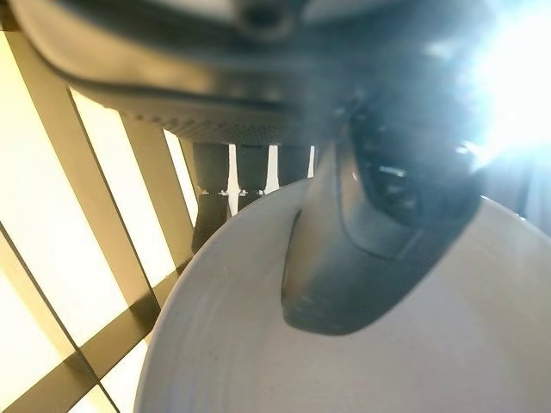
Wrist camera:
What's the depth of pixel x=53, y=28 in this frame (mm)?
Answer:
around 43 mm
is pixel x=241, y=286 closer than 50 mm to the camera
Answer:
no
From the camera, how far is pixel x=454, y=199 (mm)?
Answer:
around 80 mm
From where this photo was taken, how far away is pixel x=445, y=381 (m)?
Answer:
around 0.103 m
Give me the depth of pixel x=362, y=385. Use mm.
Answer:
around 98 mm
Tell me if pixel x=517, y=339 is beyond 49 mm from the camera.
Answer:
yes
